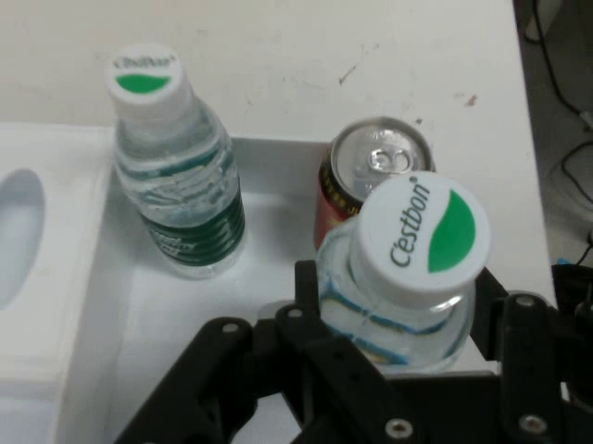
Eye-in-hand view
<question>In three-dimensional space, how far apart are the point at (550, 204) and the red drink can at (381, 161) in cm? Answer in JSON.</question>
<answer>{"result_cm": 87.3}</answer>
